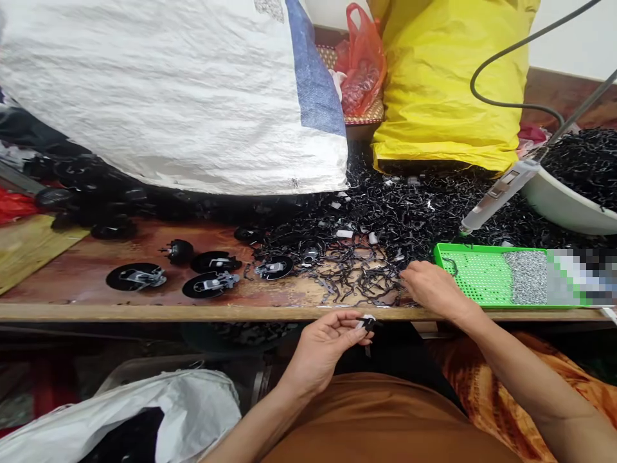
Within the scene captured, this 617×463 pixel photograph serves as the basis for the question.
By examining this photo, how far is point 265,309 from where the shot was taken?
33.2 centimetres

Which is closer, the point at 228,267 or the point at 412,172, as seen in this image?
the point at 228,267

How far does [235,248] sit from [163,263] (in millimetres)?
99

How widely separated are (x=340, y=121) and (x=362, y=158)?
153mm

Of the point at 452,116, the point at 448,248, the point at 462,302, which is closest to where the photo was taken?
the point at 462,302

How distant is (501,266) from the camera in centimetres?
29.9

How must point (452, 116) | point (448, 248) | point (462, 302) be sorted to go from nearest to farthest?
point (462, 302)
point (448, 248)
point (452, 116)

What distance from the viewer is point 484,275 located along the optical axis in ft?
0.966

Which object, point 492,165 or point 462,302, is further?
point 492,165

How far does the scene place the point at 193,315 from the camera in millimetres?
346

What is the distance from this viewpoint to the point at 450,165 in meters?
0.392

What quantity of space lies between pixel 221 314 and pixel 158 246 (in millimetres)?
208

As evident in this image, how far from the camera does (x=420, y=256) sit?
32.7 cm

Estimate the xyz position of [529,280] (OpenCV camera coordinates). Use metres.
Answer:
(0.382, 0.120, 0.258)

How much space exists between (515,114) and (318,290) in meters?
0.666

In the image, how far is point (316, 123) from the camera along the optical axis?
36.3 cm

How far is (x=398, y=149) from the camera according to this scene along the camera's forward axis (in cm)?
40.1

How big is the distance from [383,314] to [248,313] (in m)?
0.190

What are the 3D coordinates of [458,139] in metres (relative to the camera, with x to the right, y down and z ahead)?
(0.333, -0.283, 0.382)

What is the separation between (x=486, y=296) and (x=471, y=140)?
45.1 centimetres

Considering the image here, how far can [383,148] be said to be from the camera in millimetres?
429

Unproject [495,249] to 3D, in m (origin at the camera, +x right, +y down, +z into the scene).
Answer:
(0.365, 0.051, 0.315)
